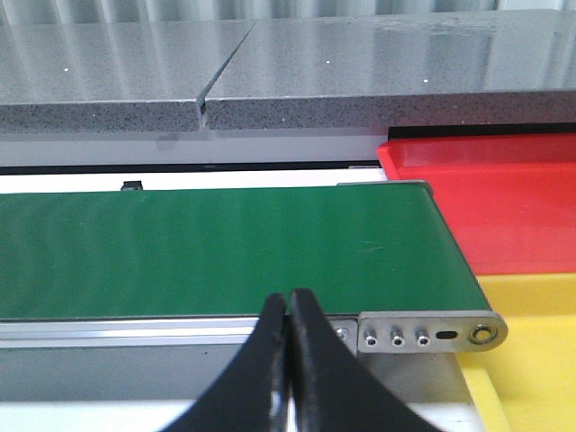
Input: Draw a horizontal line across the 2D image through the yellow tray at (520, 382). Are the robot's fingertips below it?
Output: no
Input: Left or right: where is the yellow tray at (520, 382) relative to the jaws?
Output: right
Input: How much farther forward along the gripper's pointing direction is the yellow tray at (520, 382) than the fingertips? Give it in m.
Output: 0.130m
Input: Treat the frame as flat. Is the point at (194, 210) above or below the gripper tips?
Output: above
